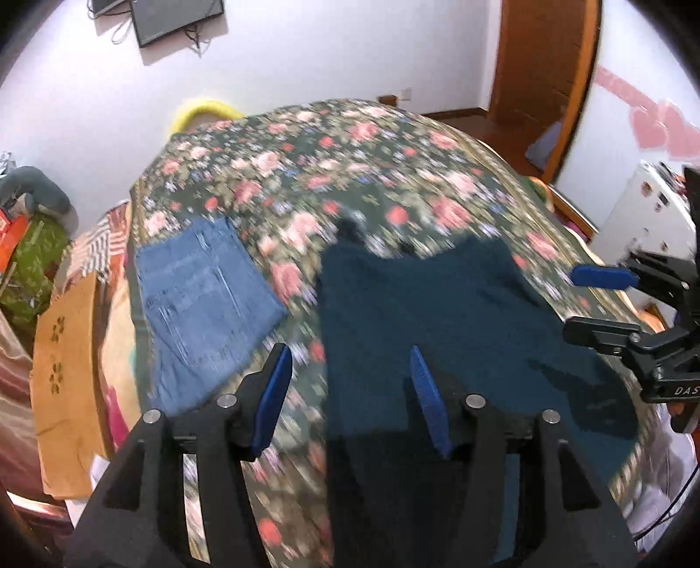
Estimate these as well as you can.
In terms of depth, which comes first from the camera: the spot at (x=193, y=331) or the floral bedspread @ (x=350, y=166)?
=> The spot at (x=193, y=331)
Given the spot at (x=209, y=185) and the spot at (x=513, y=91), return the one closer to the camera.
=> The spot at (x=209, y=185)
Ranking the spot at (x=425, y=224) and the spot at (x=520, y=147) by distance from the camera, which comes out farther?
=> The spot at (x=520, y=147)
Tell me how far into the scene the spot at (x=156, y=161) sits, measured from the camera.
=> Approximately 46.4 cm
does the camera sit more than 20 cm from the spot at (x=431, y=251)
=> Yes
